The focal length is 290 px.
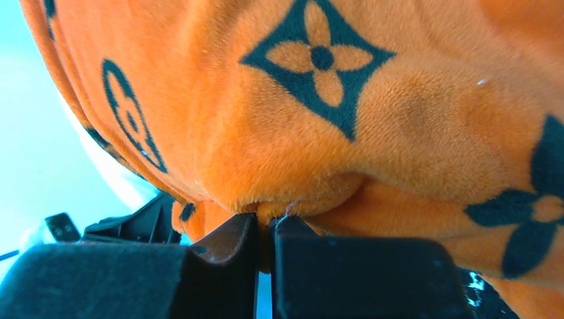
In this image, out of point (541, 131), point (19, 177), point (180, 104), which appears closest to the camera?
point (541, 131)

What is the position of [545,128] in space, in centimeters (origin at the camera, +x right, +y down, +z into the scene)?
(8.1, -1.0, 8.7)

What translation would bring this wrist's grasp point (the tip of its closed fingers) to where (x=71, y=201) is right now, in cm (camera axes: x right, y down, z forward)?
(-52.1, 8.1, 56.6)

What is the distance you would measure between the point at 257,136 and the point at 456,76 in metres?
0.067

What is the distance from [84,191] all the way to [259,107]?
80.4cm

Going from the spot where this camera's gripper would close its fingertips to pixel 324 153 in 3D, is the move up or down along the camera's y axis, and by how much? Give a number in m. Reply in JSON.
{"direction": "up", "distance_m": 0.021}

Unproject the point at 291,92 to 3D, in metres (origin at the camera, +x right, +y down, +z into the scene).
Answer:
(0.003, -0.024, 0.099)

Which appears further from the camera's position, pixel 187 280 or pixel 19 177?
pixel 19 177

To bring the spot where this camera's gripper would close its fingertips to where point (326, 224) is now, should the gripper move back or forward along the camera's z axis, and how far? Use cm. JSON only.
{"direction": "back", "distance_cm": 3.7}

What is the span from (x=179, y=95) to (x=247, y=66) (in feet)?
0.108

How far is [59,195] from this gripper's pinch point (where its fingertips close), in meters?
0.777

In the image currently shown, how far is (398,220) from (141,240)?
33.1cm

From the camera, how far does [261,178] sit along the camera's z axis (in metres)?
0.097

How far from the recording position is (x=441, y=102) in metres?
0.090

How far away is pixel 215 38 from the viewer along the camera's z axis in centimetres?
10.5

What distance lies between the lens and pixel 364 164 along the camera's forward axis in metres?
0.094

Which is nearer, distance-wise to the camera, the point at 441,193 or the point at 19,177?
the point at 441,193

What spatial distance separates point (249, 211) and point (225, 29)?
0.067 m

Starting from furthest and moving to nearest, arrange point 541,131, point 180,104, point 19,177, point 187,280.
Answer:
point 19,177 → point 180,104 → point 541,131 → point 187,280

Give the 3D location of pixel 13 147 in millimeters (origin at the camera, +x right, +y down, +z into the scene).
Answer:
(-618, -34, 656)

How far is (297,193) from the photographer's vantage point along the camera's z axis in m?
0.097

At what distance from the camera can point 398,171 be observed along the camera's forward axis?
0.306 feet

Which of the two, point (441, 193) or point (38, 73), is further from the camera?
point (38, 73)

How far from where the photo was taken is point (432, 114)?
9.1 cm

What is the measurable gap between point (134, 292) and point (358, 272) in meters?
0.024

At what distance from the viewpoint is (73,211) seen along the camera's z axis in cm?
71.8

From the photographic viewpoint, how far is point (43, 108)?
678mm
